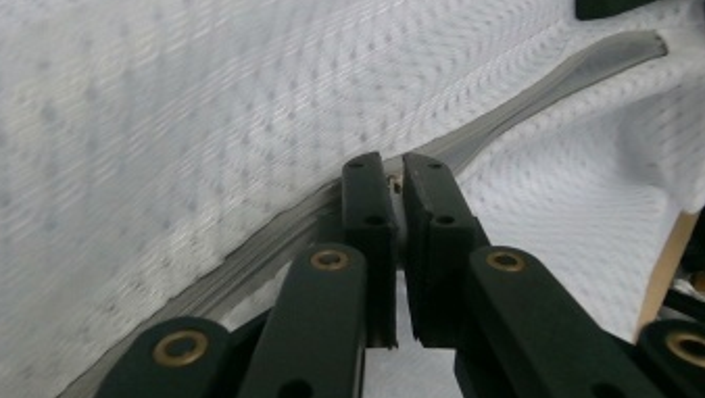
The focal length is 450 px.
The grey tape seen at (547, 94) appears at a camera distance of 173 millimeters.
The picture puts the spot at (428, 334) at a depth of 86 millimeters.
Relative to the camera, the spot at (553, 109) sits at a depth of 165 millimeters.
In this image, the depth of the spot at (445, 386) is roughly 106 millimeters.
